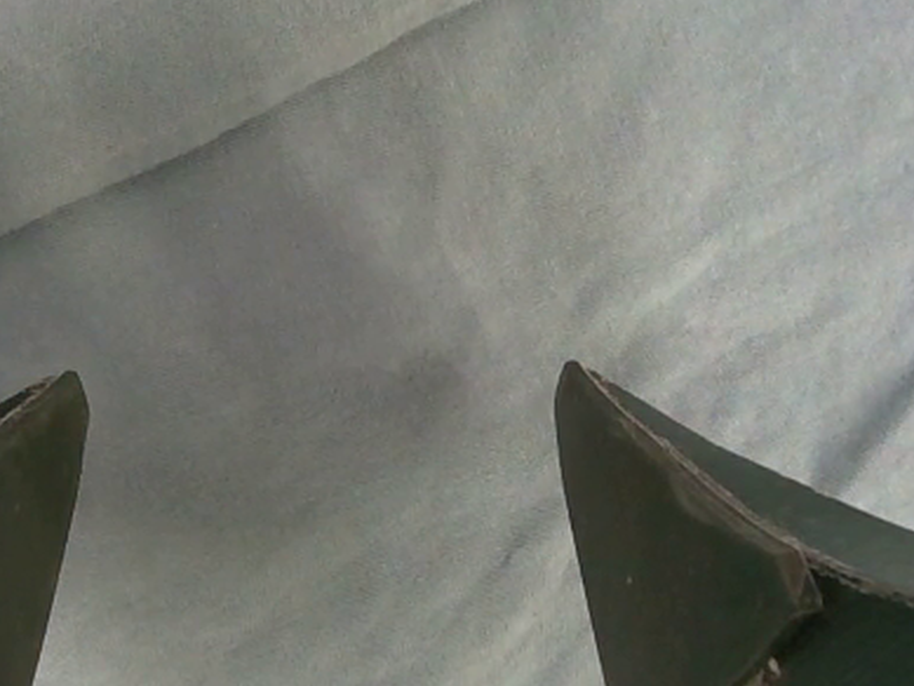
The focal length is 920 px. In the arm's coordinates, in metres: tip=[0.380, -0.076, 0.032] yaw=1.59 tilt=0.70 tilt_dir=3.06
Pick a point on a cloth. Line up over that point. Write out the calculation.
Cloth: at (304, 78)
Going straight down, the gripper lands at: (307, 361)
Error right in the image ≈ 0.000 m
Error up in the image ≈ 0.050 m
Image right, in the arm's axes = (cos(yaw), sin(yaw)) = (cos(1.59), sin(1.59)) = (-0.019, 1.000)
Image up, in the arm's axes = (-sin(yaw), cos(yaw)) = (-1.000, -0.019)
Move = error right × image right + error up × image up = 0.000 × (-0.019, 1.000) + 0.050 × (-1.000, -0.019) = (-0.050, -0.001) m
New position = tip + move = (0.380, -0.076) + (-0.050, -0.001) = (0.330, -0.077) m
Distance to move = √((-0.050)² + (-0.001)²) = 0.050 m
Lined up to begin with (within 0.02 m)? 0.050 ≥ 0.02, so no
